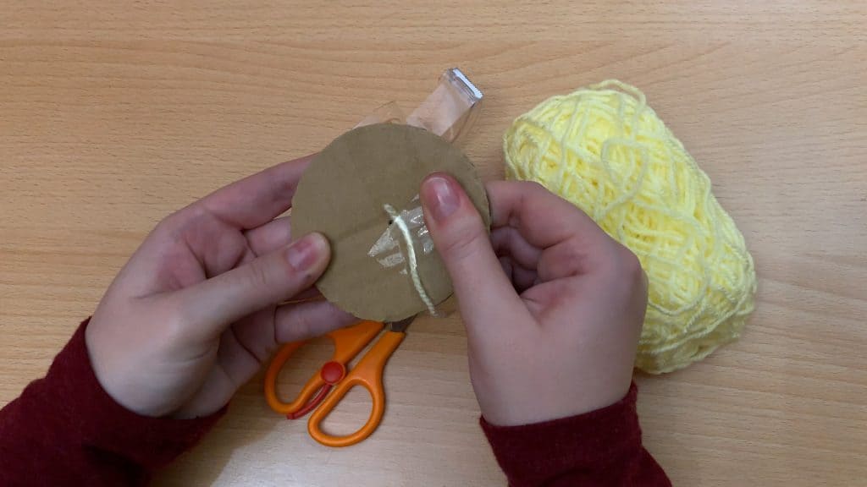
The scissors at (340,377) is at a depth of 48.6 centimeters.
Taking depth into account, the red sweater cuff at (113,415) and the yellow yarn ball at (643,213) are 26.7 centimeters apart.
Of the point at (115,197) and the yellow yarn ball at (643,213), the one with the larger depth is the point at (115,197).
